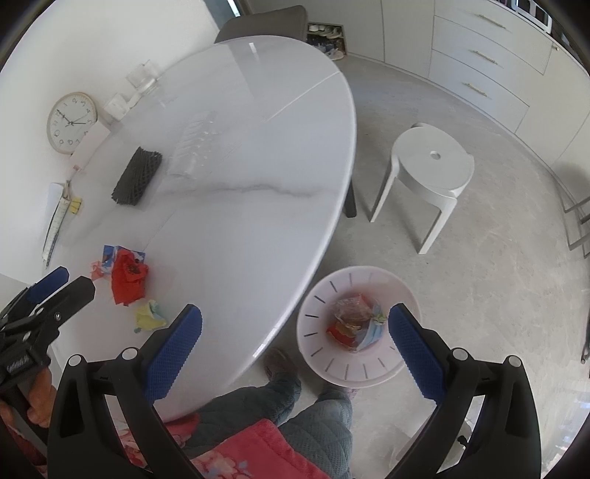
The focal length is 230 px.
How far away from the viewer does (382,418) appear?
0.703 metres

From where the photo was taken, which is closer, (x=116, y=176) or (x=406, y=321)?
(x=406, y=321)

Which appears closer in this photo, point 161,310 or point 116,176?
point 161,310

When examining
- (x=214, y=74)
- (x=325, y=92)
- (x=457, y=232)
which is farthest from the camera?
(x=457, y=232)

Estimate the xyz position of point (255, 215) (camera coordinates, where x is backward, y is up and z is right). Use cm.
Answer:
(-27.7, 3.4, -4.7)

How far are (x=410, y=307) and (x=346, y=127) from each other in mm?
364

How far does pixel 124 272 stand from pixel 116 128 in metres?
0.692

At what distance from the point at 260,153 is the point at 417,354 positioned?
0.310 m

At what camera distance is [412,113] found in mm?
1158

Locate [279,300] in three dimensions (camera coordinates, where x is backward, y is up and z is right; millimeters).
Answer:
(-237, -61, -16)

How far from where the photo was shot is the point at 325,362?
1.500ft

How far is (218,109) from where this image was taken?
1.259ft

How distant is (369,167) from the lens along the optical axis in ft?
3.605

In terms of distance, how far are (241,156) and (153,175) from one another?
20.0 centimetres

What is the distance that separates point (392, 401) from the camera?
722 mm

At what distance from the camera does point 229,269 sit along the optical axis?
0.860ft

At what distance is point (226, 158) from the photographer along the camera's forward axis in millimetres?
325

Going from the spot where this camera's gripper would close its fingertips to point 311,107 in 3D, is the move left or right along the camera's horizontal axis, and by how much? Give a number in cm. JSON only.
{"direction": "right", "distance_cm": 2.7}

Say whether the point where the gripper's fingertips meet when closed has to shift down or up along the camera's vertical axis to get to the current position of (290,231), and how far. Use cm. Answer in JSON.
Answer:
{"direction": "up", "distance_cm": 5.0}

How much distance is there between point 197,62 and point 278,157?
0.660m

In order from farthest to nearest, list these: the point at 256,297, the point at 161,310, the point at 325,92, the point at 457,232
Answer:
the point at 457,232
the point at 325,92
the point at 161,310
the point at 256,297

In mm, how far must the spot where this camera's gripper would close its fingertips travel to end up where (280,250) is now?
130

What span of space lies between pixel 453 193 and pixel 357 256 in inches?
20.35

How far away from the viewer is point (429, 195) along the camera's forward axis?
57.6 cm

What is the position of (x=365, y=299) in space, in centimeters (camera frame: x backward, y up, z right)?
(-59.8, -15.9, 20.0)

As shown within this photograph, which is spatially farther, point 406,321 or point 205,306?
point 205,306

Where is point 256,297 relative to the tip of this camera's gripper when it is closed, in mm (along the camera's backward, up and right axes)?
(-114, -24, -43)
